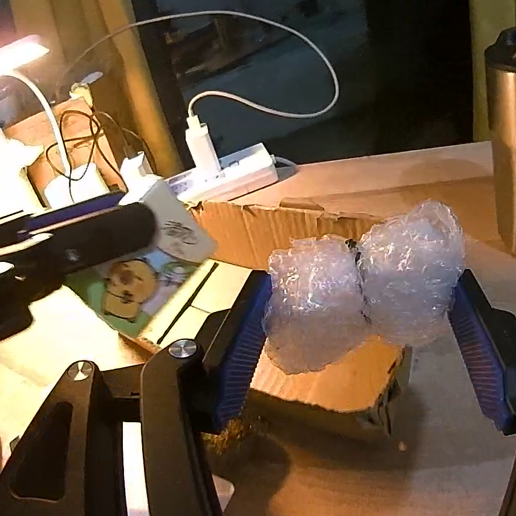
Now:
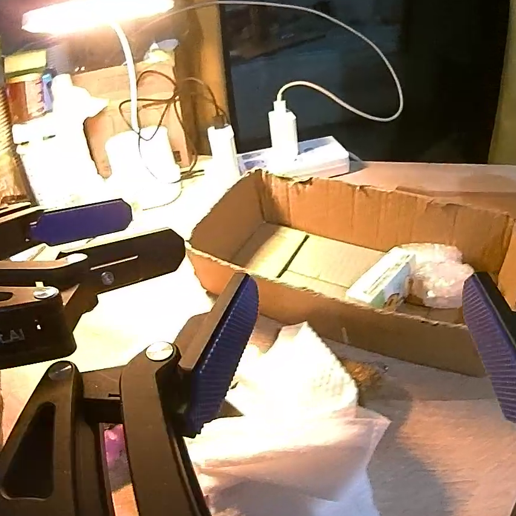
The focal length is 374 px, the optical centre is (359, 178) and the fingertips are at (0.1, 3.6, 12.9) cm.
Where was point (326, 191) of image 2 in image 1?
[217, 214]
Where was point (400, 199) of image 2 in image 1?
[287, 217]
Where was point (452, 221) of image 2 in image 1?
[347, 237]
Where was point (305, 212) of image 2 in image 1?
[207, 238]
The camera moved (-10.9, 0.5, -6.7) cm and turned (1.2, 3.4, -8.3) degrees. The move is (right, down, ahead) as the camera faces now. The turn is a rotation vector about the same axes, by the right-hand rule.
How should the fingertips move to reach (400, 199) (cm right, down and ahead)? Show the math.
Match in image 1: (287, 217)
Lens distortion: small
Without the rotation = (287, 217) rotated by (-1.2, -3.4, 8.3) degrees = (258, 213)
Parallax in x = 258 - 400 = -142 px
Pixels from centre = 258 - 359 = -101 px
Depth = (focal length × move right - pixels from centre × move ahead) / parallax = (374 × (-10.9) - (-101) × (-6.7)) / (-142) = (-4076.6 - 676.7) / (-142) = -4753.3 / (-142) = 33.5 cm
Right of the camera = (x - centre x) × depth / focal length = (400 - 359) × 33.5 / 374 = 3.7 cm
Down from the camera = (y - centre y) × depth / focal length = (199 - 178) × 33.5 / 374 = 1.9 cm
Offset = (right, down, depth) - fingertips = (3.7, 1.9, 33.5) - (0.1, 3.6, 12.9) = (3.6, -1.7, 20.6) cm
If I closed now, would that point be between the fingertips? no
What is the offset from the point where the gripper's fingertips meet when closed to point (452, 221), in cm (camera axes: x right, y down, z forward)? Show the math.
Match in image 1: (347, 237)
Lens distortion: small
Without the rotation = (347, 237) rotated by (-1.2, -3.4, 8.3) degrees = (316, 241)
Parallax in x = 316 - 452 = -136 px
Pixels from centre = 316 - 359 = -43 px
Depth = (focal length × move right - pixels from centre × move ahead) / parallax = (374 × (-10.9) - (-43) × (-6.7)) / (-136) = (-4076.6 - 288.1) / (-136) = -4364.7 / (-136) = 32.1 cm
Right of the camera ≈ 8.2 cm
Down from the camera ≈ 3.8 cm
Offset = (right, down, depth) - fingertips = (8.2, 3.8, 32.1) - (0.1, 3.6, 12.9) = (8.1, 0.2, 19.2) cm
If I closed now, would that point be between the fingertips? no
